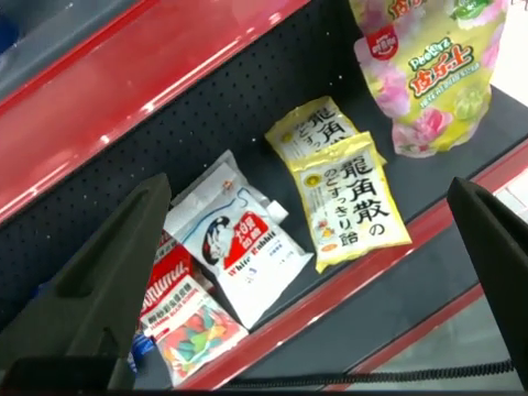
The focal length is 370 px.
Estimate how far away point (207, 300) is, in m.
0.515
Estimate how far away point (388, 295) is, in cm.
84.0
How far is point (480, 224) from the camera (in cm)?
10.7
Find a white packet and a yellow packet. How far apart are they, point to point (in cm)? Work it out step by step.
White packet: at (220, 223), depth ≈ 54.3 cm
Yellow packet: at (356, 226), depth ≈ 49.6 cm
Difference in the image plane ≈ 19.4 cm
Depth difference = 54.3 − 49.6 = 4.7 cm
Total distance = √(difference in the image plane² + depth difference²) = √(19.4² + 4.7²) = 20.0 cm
